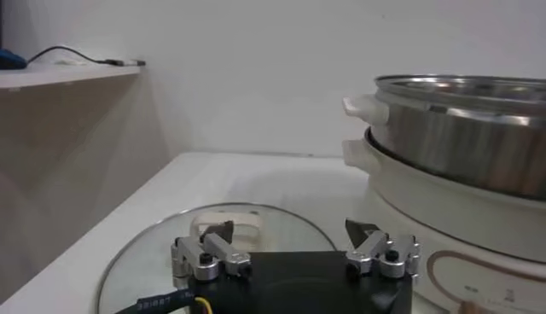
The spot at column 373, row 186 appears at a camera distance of 350 mm.
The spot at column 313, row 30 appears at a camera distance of 600 mm.
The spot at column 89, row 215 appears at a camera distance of 830 mm.
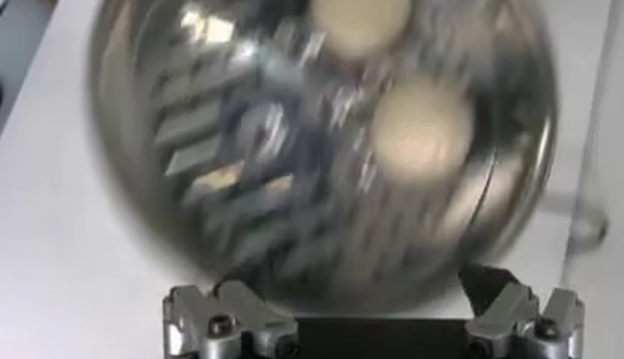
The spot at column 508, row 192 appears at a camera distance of 310 mm.
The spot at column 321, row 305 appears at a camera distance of 325 mm.
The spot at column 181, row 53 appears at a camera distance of 351 mm.
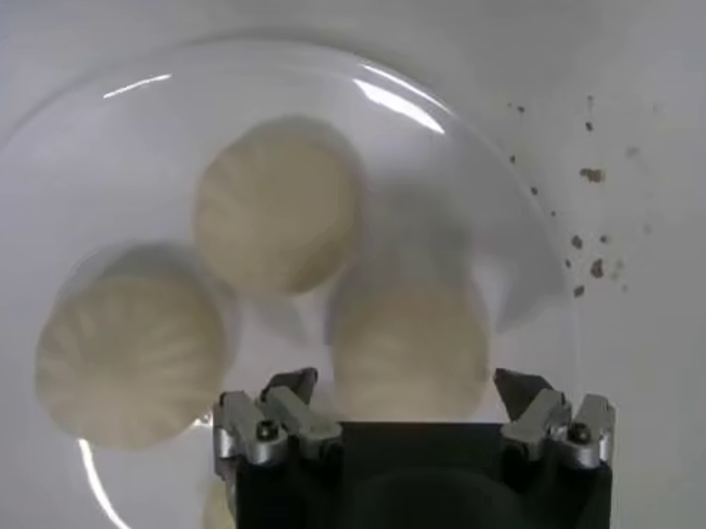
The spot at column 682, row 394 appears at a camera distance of 264 mm.
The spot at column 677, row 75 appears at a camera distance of 274 mm.
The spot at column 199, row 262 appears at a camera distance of 243 mm.
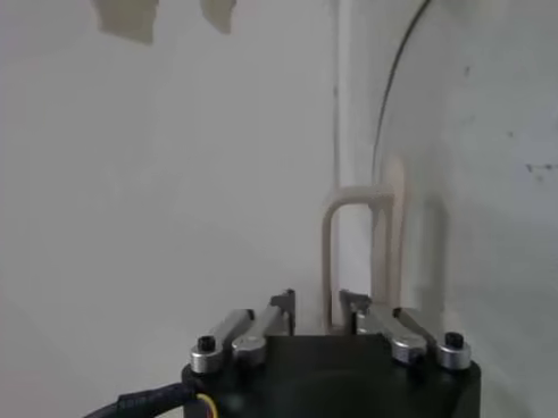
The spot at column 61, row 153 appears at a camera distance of 581 mm.
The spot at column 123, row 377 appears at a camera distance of 677 mm.
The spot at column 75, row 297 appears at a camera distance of 639 mm.
